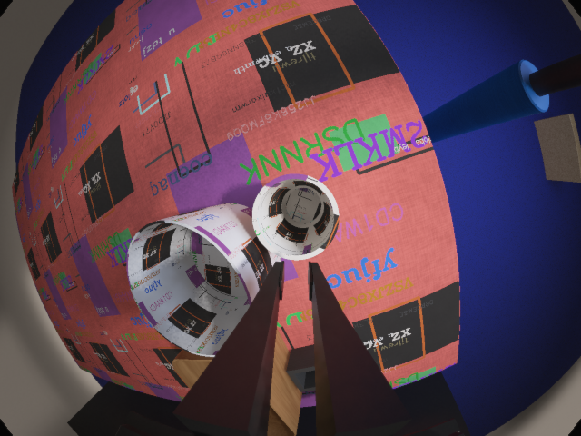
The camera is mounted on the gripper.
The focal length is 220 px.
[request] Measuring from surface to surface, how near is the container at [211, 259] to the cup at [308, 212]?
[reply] 1.1 cm
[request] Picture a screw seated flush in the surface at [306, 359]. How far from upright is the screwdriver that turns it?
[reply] 90 deg
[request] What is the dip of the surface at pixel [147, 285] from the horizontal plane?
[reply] 90 deg
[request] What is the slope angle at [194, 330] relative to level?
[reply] 90 deg
